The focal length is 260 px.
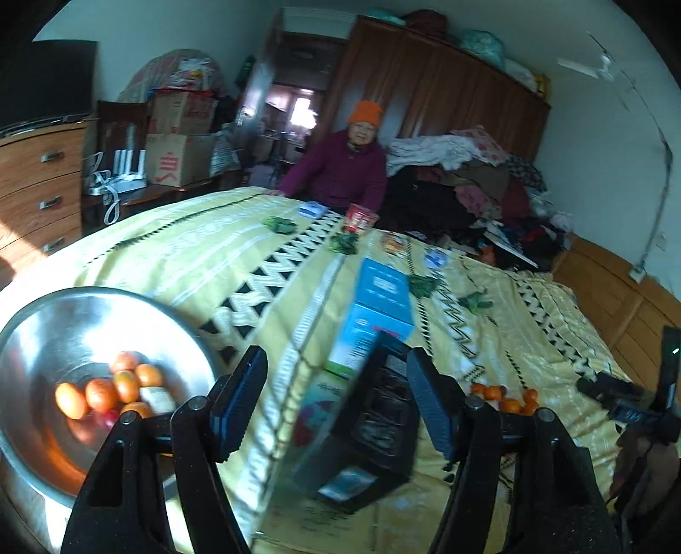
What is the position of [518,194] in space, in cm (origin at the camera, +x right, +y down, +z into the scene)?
(118.7, -59.3, 137.0)

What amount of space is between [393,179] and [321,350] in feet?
4.599

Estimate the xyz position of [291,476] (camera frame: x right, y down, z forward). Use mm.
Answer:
(-43, 169, 183)

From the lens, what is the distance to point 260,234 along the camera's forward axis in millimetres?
734

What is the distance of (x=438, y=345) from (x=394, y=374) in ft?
1.180

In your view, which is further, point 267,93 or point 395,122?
point 267,93

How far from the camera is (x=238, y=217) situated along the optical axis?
0.789 metres

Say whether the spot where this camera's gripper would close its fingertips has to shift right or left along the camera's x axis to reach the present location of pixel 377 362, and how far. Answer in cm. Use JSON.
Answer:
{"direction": "right", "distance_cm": 3.8}

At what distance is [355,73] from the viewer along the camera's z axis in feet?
5.195

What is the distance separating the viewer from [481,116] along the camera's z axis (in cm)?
158.5

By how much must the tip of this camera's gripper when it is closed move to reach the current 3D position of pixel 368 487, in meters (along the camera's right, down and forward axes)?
(0.022, 0.119, 0.024)

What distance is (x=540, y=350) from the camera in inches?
26.96

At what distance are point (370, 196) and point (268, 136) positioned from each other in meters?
4.277

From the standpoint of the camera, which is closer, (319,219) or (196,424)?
(196,424)

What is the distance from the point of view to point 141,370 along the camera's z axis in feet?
0.752

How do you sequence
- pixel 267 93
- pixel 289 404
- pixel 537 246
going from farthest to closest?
pixel 267 93
pixel 537 246
pixel 289 404

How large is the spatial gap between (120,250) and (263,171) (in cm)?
452.7

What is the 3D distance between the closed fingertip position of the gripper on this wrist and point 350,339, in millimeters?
204

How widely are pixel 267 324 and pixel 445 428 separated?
1.289 feet

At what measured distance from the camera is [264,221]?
834 millimetres

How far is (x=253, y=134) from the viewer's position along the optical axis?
235.4cm

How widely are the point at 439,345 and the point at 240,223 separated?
0.654 metres

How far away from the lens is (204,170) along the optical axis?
1.507 meters

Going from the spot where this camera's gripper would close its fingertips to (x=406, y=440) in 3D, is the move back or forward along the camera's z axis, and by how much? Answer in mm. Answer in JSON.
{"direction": "forward", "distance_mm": 40}

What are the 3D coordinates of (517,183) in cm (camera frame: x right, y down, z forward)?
(124.7, -70.3, 142.7)

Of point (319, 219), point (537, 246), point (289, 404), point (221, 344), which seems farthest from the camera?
point (537, 246)

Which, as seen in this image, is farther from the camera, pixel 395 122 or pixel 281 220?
pixel 395 122
